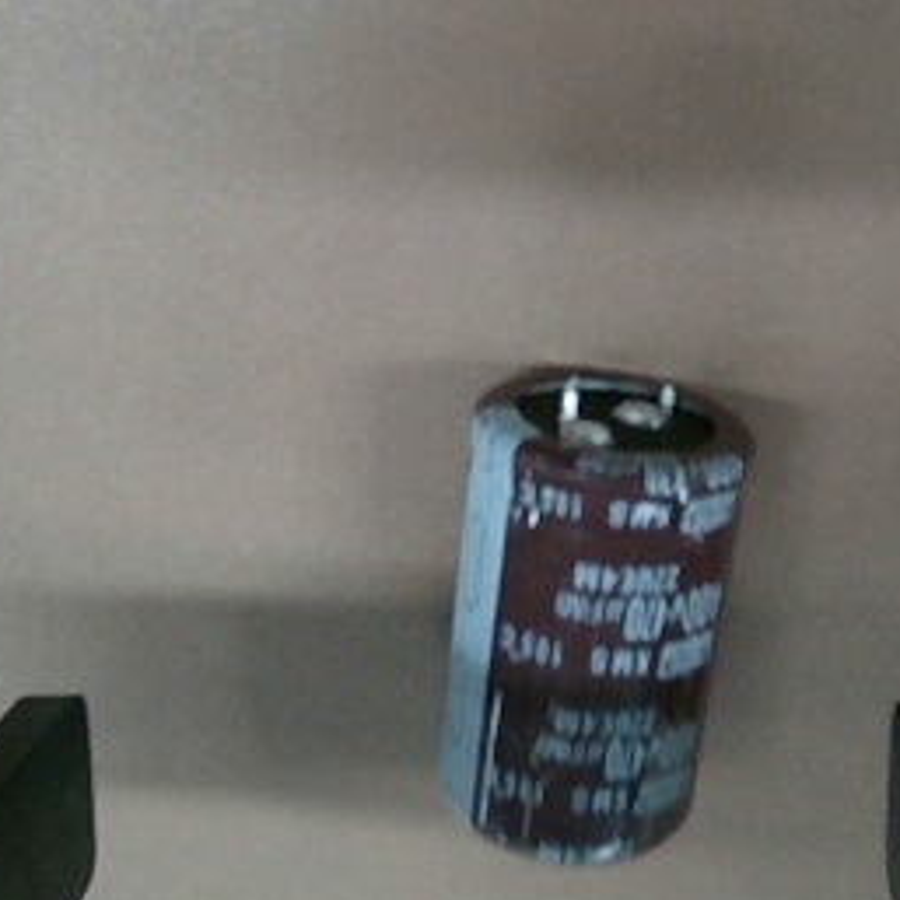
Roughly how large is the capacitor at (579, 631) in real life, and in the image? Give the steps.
Physical size ≈ 5.2 cm
Edges: (541, 859), (622, 376)
Size in the image = sqrt((622 - 541)^2 + (859 - 376)^2) = 490 px
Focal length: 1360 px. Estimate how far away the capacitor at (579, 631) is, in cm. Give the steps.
Distance from the camera = focal length * physical size / size in the image = 1360 * 5.2 / 490 = 14.4 cm
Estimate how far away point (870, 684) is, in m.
0.168
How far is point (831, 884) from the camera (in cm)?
17.5
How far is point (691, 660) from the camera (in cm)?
14.2
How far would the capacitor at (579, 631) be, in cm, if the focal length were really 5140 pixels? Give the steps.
Distance from the camera = focal length * physical size / size in the image = 5140 * 5.2 / 490 = 54.5 cm
